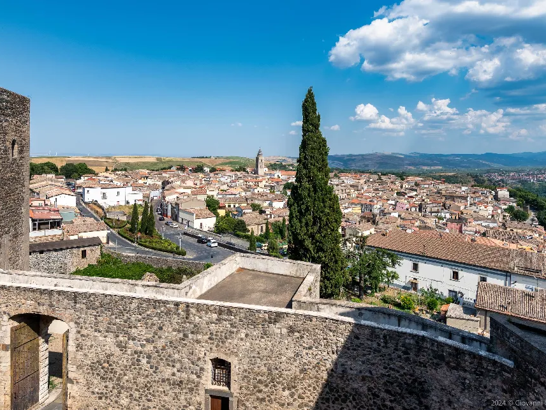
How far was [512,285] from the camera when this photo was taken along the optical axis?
3038 cm

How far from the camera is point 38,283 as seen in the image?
11974 millimetres

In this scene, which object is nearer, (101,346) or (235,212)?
(101,346)

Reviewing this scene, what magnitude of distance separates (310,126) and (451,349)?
15.8m

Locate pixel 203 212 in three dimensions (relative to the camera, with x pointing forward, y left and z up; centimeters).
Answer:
(6873, 1082, -116)

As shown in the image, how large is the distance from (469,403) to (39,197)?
210ft

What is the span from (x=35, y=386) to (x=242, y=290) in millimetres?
6289

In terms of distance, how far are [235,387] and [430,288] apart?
26686 mm

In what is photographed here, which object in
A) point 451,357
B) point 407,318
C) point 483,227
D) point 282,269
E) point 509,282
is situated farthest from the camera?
point 483,227

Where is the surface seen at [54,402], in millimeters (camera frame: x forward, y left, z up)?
(13016, 6417, -5809)

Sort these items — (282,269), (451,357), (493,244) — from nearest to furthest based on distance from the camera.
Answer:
(451,357) → (282,269) → (493,244)

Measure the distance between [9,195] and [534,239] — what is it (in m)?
56.9

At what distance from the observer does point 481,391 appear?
8.04 meters

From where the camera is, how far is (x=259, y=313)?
9716 mm

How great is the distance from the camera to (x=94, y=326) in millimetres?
10656

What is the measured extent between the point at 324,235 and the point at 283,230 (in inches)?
1071

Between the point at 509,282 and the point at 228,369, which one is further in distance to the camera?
the point at 509,282

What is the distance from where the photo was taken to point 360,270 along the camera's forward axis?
29228 millimetres

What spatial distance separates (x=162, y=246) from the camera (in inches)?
1832

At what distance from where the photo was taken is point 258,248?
182ft

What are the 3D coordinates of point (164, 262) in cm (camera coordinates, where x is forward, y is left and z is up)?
(3034, 745, -395)

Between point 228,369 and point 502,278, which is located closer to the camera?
point 228,369

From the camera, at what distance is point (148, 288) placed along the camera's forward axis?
36.8 feet
